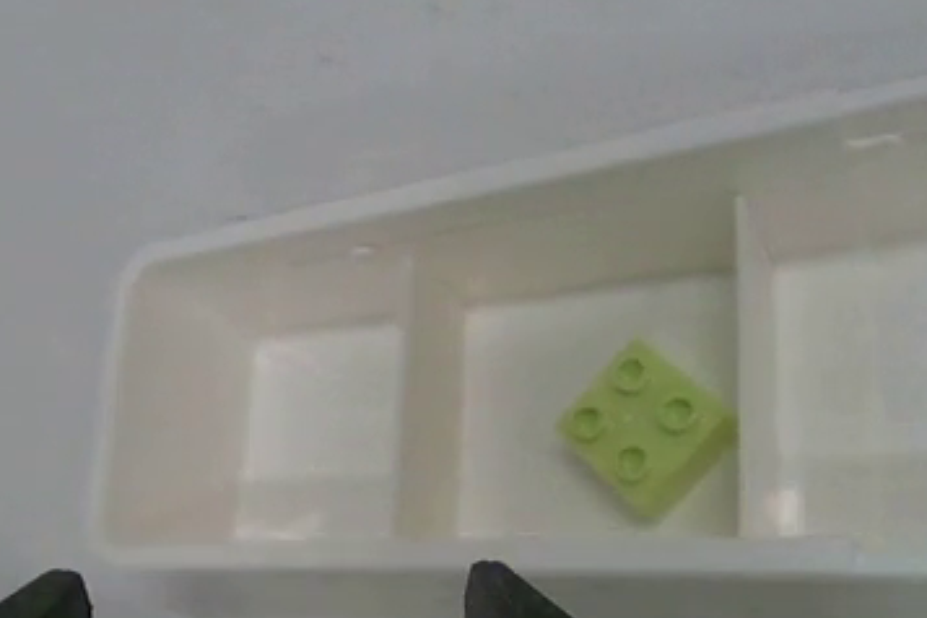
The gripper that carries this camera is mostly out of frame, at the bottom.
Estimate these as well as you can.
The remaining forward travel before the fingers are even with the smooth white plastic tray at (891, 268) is eleven centimetres.
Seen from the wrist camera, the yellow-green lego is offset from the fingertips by nine centimetres to the right.
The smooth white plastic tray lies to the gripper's right.
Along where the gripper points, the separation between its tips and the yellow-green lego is eight centimetres.
